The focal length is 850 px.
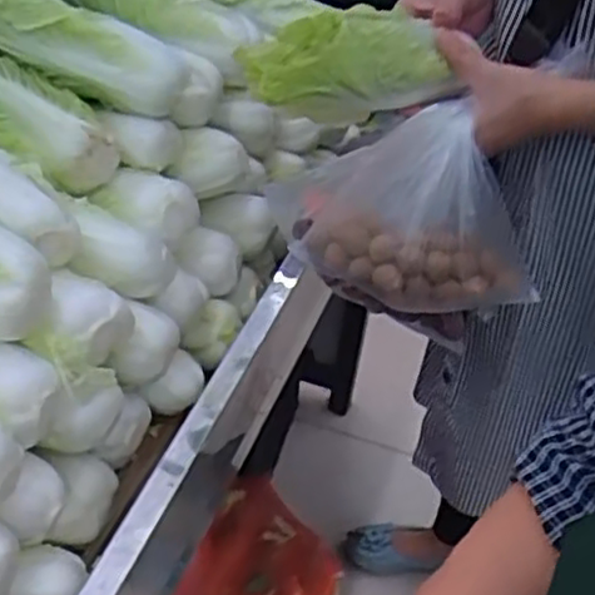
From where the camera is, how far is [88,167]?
0.769 metres

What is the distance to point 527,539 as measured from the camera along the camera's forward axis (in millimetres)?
380

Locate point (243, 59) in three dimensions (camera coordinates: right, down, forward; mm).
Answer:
(-43, -191, 698)

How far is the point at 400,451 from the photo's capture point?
5.239 ft

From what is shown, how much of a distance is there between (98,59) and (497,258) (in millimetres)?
395

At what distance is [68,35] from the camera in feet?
2.561

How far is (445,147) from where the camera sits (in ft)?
2.303

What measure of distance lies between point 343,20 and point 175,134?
0.758 feet

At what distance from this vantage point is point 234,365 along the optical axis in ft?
2.622

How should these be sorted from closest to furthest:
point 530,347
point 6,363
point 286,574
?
point 6,363
point 530,347
point 286,574

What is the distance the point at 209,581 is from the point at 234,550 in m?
0.059

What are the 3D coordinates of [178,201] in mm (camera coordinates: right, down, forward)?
(-109, -89, 794)

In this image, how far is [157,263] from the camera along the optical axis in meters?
0.729

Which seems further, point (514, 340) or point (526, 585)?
point (514, 340)

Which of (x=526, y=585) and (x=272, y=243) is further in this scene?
(x=272, y=243)

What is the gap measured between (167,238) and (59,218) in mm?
124

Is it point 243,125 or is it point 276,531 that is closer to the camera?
point 243,125

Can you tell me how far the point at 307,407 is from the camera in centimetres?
174.8

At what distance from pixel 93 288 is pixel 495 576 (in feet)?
1.359

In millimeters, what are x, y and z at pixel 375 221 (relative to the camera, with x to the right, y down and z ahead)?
(66, -65, 726)

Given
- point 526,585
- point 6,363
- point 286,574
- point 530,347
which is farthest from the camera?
point 286,574

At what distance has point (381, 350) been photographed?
5.455 ft

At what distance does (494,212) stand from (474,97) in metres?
0.097
